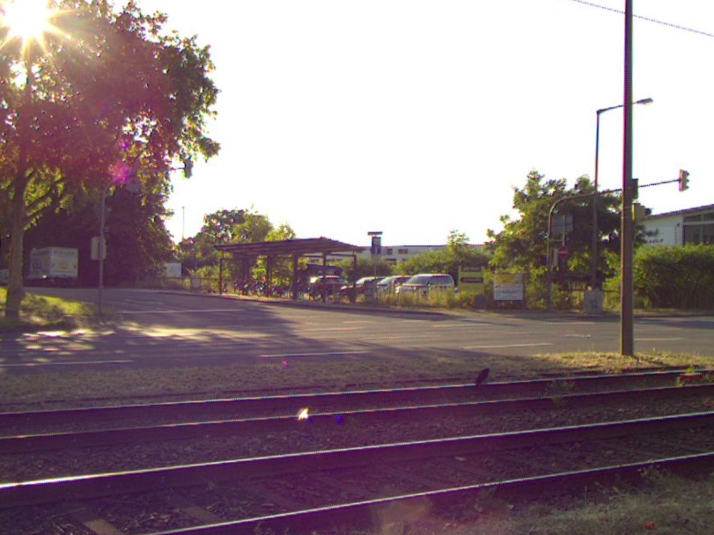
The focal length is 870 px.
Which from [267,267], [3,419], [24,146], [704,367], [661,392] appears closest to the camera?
[3,419]

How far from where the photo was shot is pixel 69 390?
10.1m

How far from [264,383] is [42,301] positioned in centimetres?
2533

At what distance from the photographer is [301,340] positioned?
68.8 feet

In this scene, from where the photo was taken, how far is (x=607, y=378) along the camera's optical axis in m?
14.9

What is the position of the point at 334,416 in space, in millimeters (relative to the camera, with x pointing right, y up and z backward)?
(-268, -1560, -9502)

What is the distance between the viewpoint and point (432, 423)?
9.25m

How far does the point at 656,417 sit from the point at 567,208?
38258mm

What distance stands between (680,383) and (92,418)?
8.87 metres

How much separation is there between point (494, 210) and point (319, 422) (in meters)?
42.8

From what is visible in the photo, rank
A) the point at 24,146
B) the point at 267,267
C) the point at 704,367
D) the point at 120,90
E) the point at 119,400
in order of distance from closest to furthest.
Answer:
the point at 119,400, the point at 704,367, the point at 120,90, the point at 24,146, the point at 267,267

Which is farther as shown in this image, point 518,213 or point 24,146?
point 518,213

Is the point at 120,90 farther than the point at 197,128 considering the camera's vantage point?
No

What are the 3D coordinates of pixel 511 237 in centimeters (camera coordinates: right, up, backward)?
(826, 161, -4931)

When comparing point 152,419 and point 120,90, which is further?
point 120,90

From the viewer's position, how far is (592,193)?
47.1 metres

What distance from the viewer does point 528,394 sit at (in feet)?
38.4

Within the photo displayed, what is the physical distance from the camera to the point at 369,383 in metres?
12.6

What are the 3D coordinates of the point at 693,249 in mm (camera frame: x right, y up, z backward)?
(19217, 975, -54065)

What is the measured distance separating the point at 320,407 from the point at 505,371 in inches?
192

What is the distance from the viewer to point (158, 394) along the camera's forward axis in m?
10.7

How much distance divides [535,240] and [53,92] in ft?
89.3

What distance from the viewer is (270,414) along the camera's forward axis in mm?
9140
